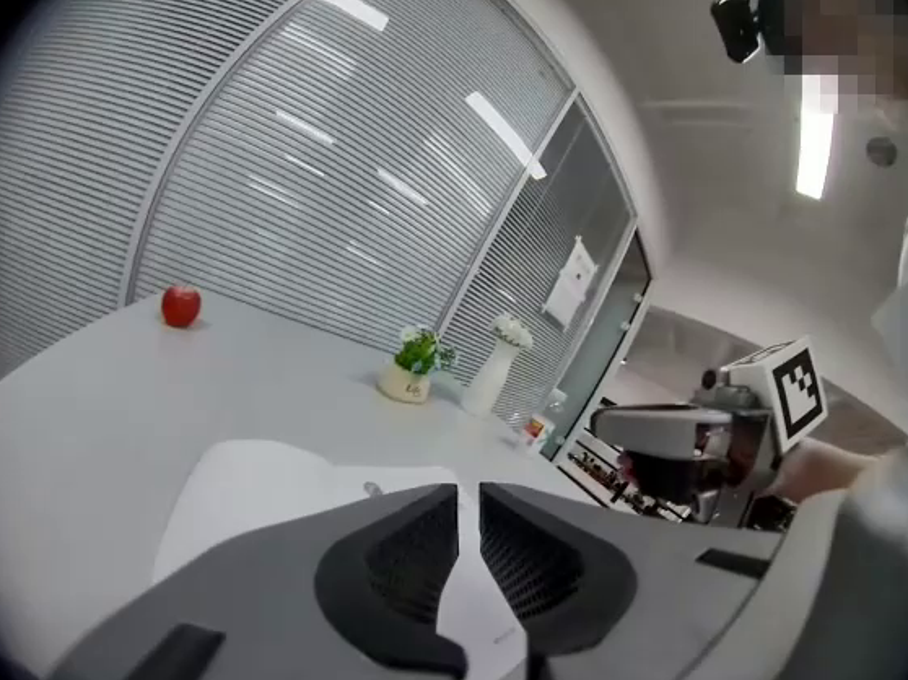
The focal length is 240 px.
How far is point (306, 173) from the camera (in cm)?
54.6
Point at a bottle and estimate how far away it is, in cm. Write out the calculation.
Position in the image: (541, 425)
Edge pixels: (524, 450), (562, 392)
Span in pixels = √((562 − 524)² + (450 − 392)²) = 69 px
True span ≈ 17.8 cm
Distance = focal length × true span ÷ span in pixels = 240 × 17.8 ÷ 69 = 61.9 cm
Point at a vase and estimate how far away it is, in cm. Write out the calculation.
Position in the image: (410, 387)
Edge pixels: (379, 375), (426, 394)
Span in pixels = √((426 − 379)² + (394 − 375)²) = 51 px
True span ≈ 12.1 cm
Distance = focal length × true span ÷ span in pixels = 240 × 12.1 ÷ 51 = 56.9 cm
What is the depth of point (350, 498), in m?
0.231
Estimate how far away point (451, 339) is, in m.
1.093
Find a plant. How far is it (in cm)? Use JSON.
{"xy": [422, 353], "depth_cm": 54.6}
